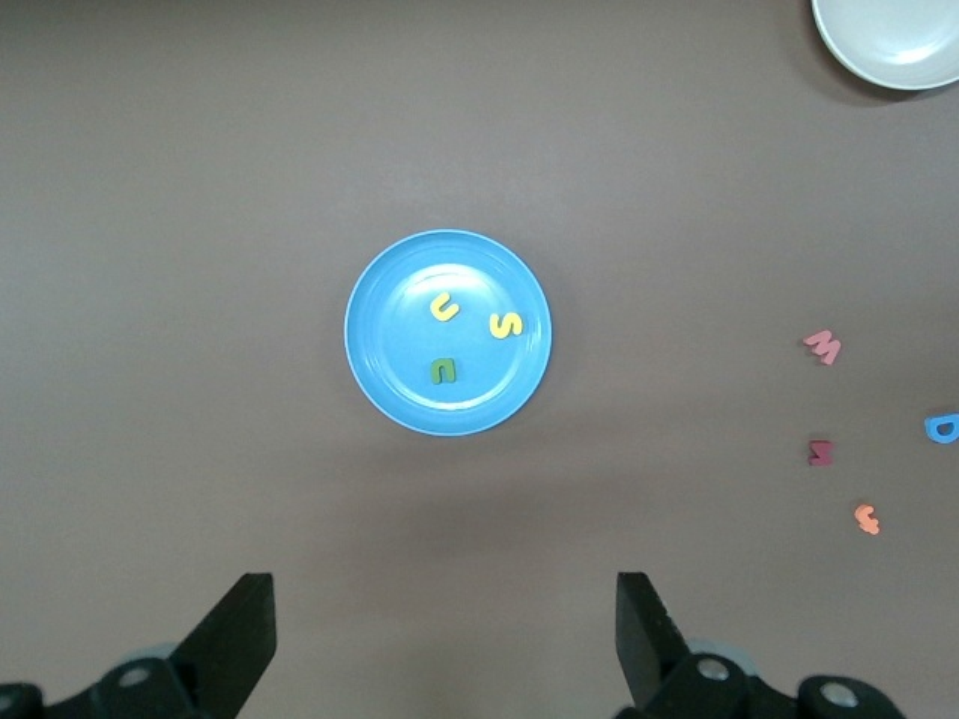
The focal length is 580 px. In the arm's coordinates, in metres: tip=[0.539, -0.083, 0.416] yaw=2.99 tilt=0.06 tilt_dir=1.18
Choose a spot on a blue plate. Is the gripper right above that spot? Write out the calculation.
Blue plate: pixel (447, 328)
Going straight down, the gripper lands at: (479, 369)
Gap right in the picture ≈ -0.032 m
Gap up in the picture ≈ 0.041 m
Picture right, in the arm's axes = (cos(yaw), sin(yaw)) = (cos(2.99), sin(2.99)) = (-0.989, 0.151)
Picture up, in the arm's axes = (-sin(yaw), cos(yaw)) = (-0.151, -0.989)
Move = gap right * picture right + gap up * picture up = -0.032 * (-0.989, 0.151) + 0.041 * (-0.151, -0.989) = (0.025, -0.045) m
Goal = tip + move = (0.539, -0.083) + (0.025, -0.045) = (0.564, -0.128) m
Length of the move = sqrt(0.025^2 + (-0.045)^2) = 0.051 m
Lined up (within 0.02 m)? 0.051 >= 0.02, so no
